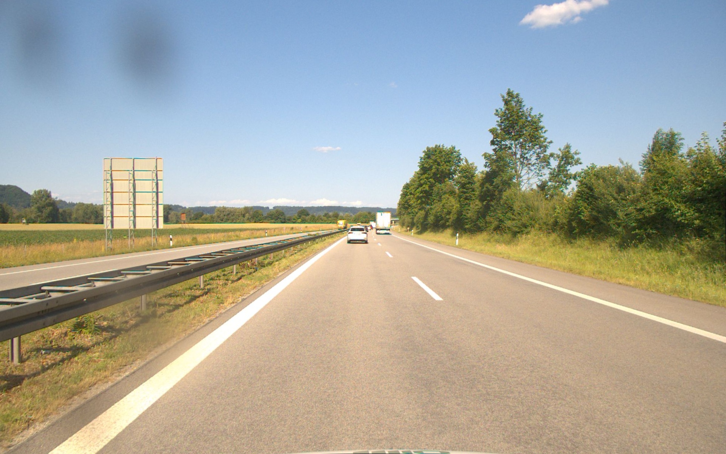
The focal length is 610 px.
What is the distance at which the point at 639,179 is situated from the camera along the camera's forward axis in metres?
28.1

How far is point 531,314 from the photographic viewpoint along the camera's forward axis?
432 inches

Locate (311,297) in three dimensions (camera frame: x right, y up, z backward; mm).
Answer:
(-1227, -1506, -12946)

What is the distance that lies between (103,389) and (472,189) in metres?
63.9

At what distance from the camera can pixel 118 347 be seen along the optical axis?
7339mm

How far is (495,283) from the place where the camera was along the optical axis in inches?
672

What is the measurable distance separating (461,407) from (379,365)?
1631mm

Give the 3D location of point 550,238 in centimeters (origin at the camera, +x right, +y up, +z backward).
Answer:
(1116, -90, -3753)

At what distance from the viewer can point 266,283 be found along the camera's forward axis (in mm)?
16115

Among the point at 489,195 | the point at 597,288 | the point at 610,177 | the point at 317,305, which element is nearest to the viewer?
the point at 317,305

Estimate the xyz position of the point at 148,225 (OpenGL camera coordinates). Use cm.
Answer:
(-1902, -20, -5252)

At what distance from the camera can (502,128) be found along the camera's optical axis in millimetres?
54090

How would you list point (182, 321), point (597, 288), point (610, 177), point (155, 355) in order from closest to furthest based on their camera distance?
point (155, 355) < point (182, 321) < point (597, 288) < point (610, 177)

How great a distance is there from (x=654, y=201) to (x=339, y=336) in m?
20.1

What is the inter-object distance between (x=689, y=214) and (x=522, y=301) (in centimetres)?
1207

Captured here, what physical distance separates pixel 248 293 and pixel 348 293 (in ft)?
7.37

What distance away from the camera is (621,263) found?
2434 cm

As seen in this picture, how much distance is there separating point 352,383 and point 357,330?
2.94 metres

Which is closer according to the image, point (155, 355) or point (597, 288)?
point (155, 355)

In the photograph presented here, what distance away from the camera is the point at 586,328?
9478 millimetres

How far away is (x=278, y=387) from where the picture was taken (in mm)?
5767

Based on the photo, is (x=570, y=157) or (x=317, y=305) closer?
(x=317, y=305)
